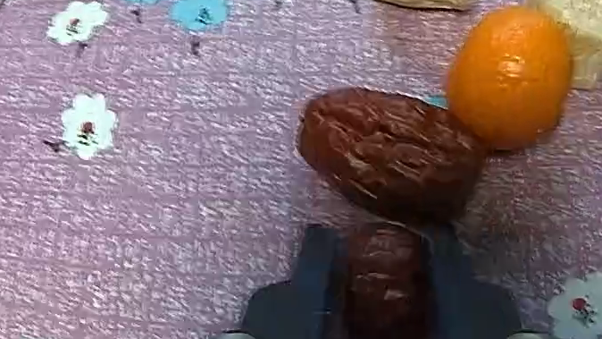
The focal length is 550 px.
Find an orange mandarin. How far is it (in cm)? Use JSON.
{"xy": [508, 76], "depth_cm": 12.6}
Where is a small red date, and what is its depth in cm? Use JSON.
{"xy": [382, 290], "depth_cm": 10.7}
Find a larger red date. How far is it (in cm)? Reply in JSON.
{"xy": [391, 152], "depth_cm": 12.3}
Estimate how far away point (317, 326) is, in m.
0.085
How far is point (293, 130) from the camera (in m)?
0.147
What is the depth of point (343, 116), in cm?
12.8
